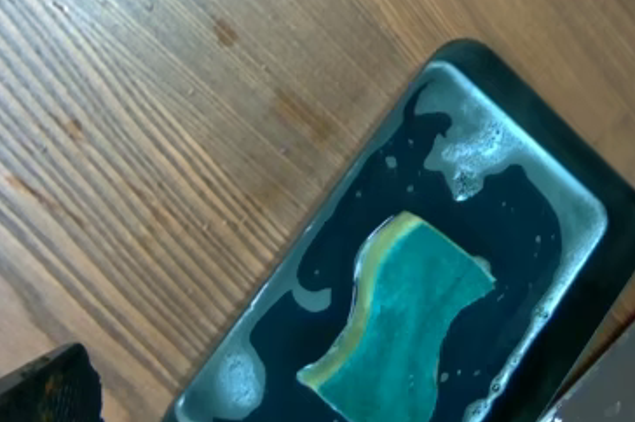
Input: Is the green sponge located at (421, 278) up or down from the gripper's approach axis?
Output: down
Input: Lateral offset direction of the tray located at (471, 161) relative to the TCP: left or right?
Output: right
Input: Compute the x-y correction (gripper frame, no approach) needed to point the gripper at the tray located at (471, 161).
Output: right by 2.2 inches, then down by 2.9 inches
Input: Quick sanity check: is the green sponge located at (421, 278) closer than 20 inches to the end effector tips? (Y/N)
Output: Y
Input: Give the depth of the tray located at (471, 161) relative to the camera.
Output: about 13.8 inches
